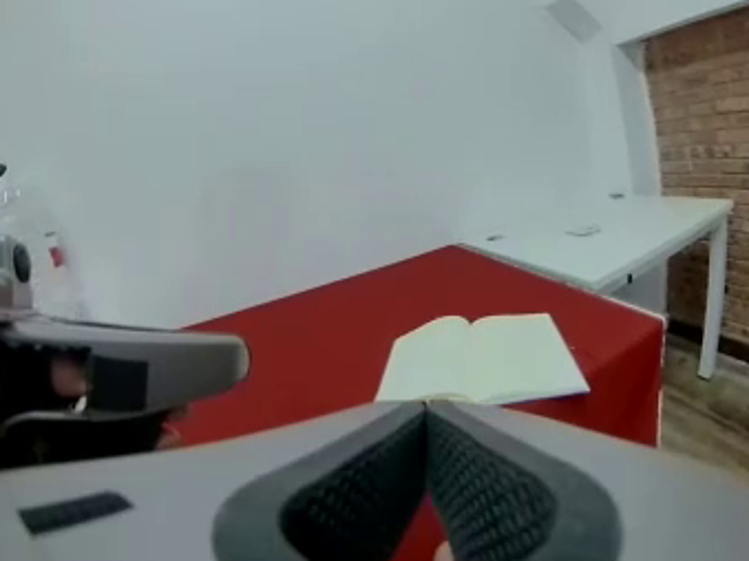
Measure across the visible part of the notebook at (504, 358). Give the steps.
Physical span ≈ 29.5 cm
Opposite edges: (386, 362), (570, 357)
Apparent span = √((570 − 386)² + (362 − 357)²) = 184 px
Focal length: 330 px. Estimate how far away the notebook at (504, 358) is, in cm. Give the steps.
Depth = focal length × physical span ÷ apparent span = 330 × 29.5 ÷ 184 = 52.9 cm
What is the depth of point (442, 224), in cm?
118.9
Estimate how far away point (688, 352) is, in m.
1.314
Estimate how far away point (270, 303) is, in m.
0.985
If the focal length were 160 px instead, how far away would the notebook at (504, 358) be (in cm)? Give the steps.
Depth = focal length × physical span ÷ apparent span = 160 × 29.5 ÷ 184 = 25.7 cm
